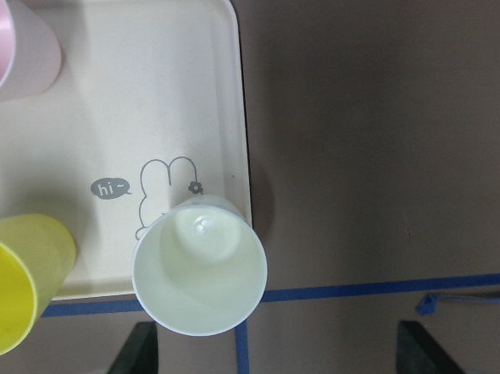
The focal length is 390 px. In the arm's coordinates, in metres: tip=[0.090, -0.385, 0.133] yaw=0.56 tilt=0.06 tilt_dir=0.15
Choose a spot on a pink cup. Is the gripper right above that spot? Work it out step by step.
Pink cup: pixel (19, 56)
Spot straight below the gripper: (266, 273)
Gap right in the image: about -0.127 m
Gap up in the image: about 0.122 m
Image right, in the arm's axes = (cos(yaw), sin(yaw)) = (cos(0.56), sin(0.56)) = (0.847, 0.531)
Image up, in the arm's axes = (-sin(yaw), cos(yaw)) = (-0.531, 0.847)
Move = gap right * image right + gap up * image up = -0.127 * (0.847, 0.531) + 0.122 * (-0.531, 0.847) = (-0.172, 0.036) m
Target = tip + move = (0.090, -0.385) + (-0.172, 0.036) = (-0.082, -0.349) m
Distance to move = sqrt((-0.172)^2 + 0.036^2) = 0.176 m
Lined up (within 0.02 m)? 0.176 >= 0.02, so no
